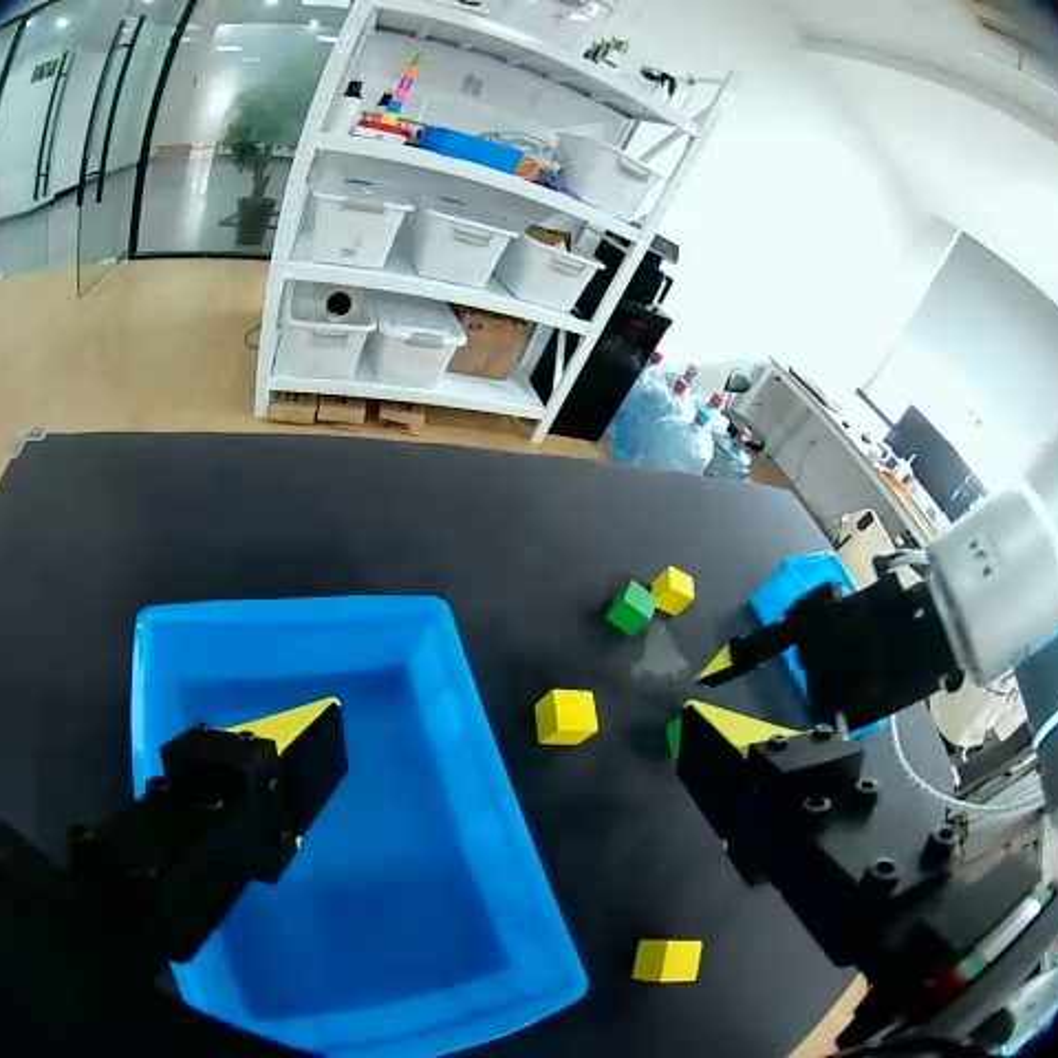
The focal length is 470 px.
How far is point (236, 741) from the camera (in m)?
0.07
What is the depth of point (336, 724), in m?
0.10
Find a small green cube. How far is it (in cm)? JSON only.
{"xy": [633, 607], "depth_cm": 37.6}
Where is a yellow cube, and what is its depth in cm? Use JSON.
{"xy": [565, 715], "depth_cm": 28.3}
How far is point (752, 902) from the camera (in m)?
0.24
